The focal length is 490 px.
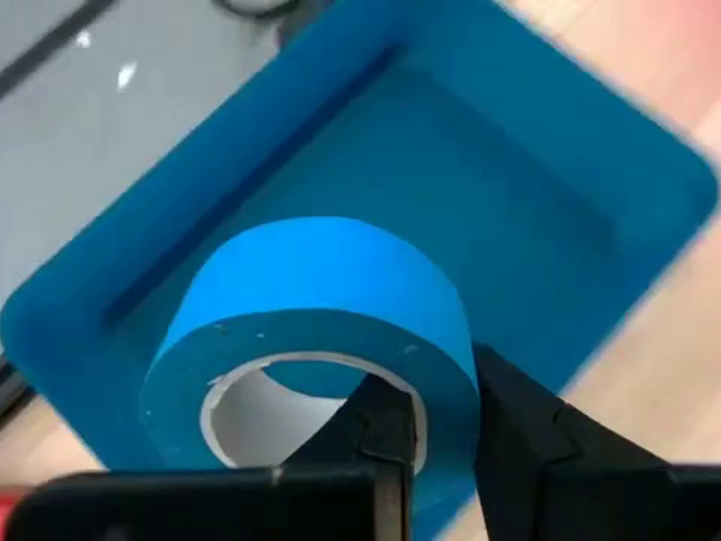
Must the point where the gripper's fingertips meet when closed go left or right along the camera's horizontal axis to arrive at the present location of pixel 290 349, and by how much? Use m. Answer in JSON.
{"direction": "left", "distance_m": 0.028}

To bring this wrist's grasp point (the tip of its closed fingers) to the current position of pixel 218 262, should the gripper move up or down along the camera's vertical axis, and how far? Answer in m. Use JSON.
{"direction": "up", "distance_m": 0.022}

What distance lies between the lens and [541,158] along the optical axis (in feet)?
0.856

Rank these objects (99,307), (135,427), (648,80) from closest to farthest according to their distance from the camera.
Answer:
(135,427) → (99,307) → (648,80)

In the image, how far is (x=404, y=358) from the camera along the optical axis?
0.266 feet

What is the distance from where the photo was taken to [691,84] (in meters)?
0.269

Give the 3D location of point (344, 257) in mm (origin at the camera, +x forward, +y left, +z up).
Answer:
(87, 3, 2)

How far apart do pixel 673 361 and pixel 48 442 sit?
0.318 metres

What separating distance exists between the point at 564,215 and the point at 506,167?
1.59 inches

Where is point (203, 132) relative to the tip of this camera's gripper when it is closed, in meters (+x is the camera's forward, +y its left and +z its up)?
(0.107, 0.085, 0.080)

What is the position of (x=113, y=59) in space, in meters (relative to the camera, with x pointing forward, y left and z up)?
(0.306, 0.151, 0.129)

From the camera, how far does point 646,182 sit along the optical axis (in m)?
0.219

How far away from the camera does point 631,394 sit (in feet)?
0.760

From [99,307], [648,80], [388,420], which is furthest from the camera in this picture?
[648,80]

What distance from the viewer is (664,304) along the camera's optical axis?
0.790 ft

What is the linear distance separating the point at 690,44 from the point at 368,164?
20.4 centimetres

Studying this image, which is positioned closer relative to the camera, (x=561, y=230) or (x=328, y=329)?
(x=328, y=329)

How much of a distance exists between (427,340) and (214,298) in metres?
0.037

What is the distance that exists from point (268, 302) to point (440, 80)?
237 millimetres

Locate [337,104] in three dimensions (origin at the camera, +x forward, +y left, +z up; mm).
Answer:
(270, 12, 92)

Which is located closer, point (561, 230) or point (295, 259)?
point (295, 259)

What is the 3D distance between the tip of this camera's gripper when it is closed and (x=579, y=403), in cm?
16.2

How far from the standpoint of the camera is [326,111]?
26.9cm

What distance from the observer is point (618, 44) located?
28.0 centimetres

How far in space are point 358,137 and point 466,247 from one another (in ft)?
0.283

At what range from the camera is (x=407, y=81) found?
28.0 cm

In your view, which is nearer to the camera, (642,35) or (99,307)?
(99,307)
